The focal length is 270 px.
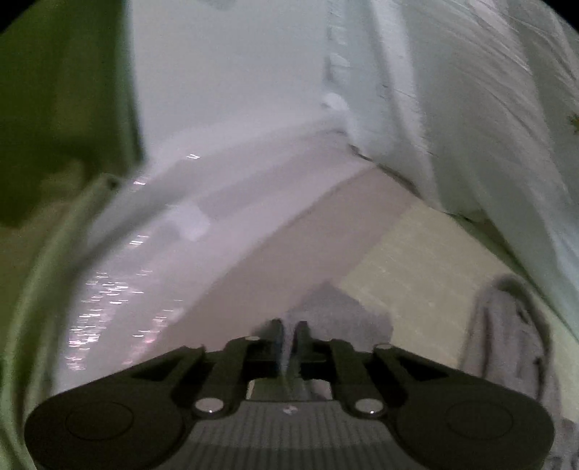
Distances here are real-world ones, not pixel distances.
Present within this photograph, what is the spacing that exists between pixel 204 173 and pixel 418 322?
0.314m

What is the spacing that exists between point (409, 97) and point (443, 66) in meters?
0.077

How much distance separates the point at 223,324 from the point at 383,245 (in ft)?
0.713

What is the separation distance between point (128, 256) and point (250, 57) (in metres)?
0.258

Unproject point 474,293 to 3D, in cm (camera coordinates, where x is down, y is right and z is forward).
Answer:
(5.2, 24.5, 29.8)

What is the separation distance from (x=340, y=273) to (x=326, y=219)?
8.7cm

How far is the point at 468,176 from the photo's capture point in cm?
34.3

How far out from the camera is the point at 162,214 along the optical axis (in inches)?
11.05

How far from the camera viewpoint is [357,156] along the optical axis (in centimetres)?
42.7

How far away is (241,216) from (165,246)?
0.324 feet

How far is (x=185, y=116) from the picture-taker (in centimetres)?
25.1

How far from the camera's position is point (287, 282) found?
26.9cm

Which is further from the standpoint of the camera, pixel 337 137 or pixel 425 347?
pixel 337 137

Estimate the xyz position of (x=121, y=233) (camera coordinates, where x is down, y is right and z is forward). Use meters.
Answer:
(-0.022, -0.179, 0.243)

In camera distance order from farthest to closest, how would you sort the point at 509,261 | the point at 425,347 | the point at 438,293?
the point at 509,261 → the point at 438,293 → the point at 425,347

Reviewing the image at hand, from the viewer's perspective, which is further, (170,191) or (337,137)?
(337,137)

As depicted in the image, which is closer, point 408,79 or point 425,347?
point 425,347

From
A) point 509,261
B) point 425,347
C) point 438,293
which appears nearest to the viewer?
point 425,347

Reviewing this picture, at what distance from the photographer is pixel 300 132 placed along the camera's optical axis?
1.413 ft

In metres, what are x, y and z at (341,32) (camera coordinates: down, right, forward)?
(-0.328, 0.073, 0.293)

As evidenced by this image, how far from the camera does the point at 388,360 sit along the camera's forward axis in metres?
0.079

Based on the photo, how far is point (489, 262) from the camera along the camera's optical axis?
1.138ft

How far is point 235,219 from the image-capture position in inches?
12.24
